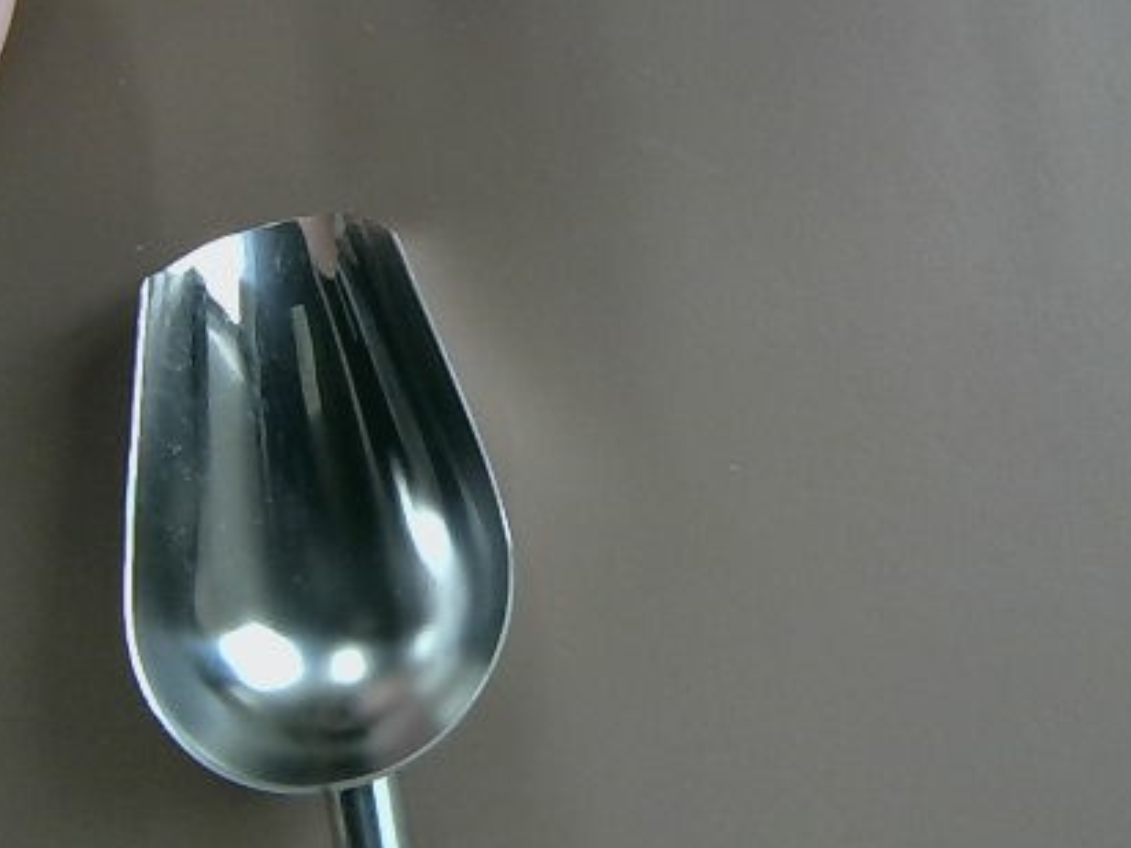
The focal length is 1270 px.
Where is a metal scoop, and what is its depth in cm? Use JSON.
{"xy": [317, 536], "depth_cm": 33.6}
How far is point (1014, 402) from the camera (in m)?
0.355
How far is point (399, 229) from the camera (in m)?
0.357
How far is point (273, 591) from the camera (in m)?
0.333
